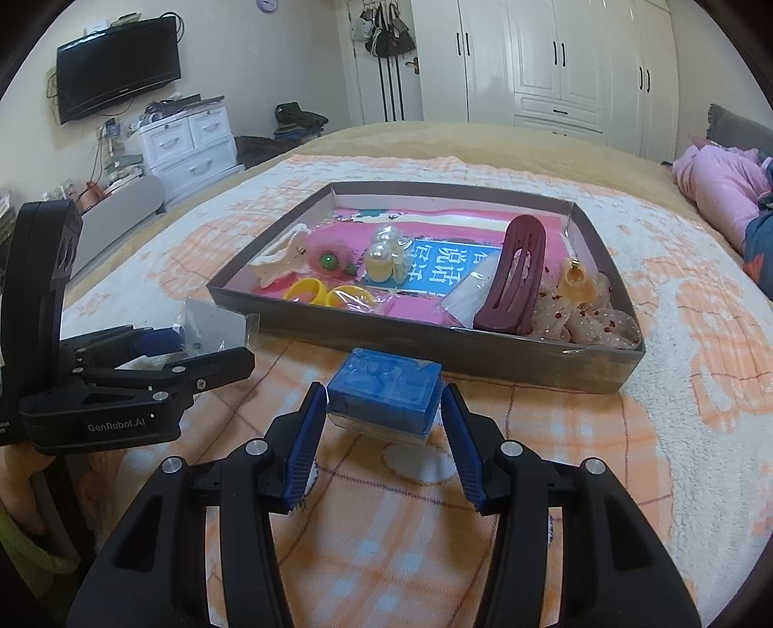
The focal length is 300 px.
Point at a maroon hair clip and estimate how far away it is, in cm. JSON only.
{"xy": [508, 308], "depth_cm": 16.4}
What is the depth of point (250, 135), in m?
1.738
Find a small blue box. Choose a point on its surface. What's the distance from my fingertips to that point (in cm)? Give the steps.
Where the fingertips would meet: pixel (386, 399), depth ≈ 12.9 cm
Small blue box: pixel (382, 389), depth ≈ 11.1 cm
Ahead = object depth - fingertip depth = 11.1 - 12.9 = -1.8 cm
Right of the fingertips ≈ -0.2 cm
Down from the fingertips ≈ -0.9 cm
Total distance = sqrt(ahead^2 + right^2 + down^2) = sqrt((-1.8)^2 + (-0.2)^2 + (-0.9)^2) = 2.0 cm
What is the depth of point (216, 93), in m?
1.309
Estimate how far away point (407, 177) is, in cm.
44.7
